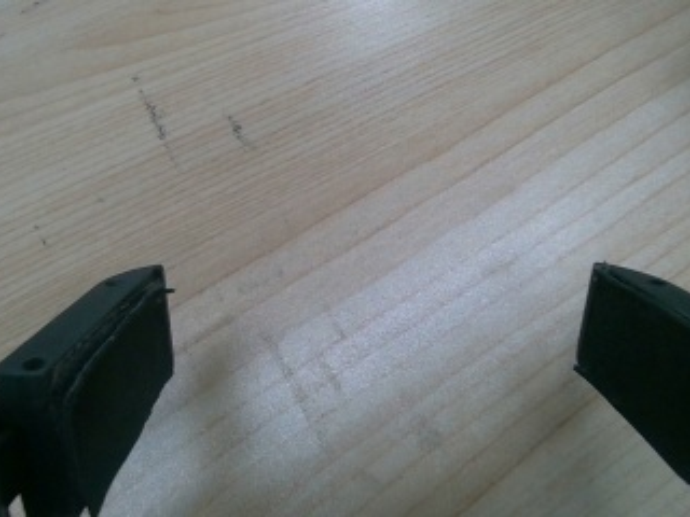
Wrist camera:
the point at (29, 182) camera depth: 137 millimeters
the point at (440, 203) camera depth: 132 millimeters
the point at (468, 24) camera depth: 158 millimeters
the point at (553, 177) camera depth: 135 millimeters
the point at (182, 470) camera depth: 105 millimeters
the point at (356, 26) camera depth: 159 millimeters
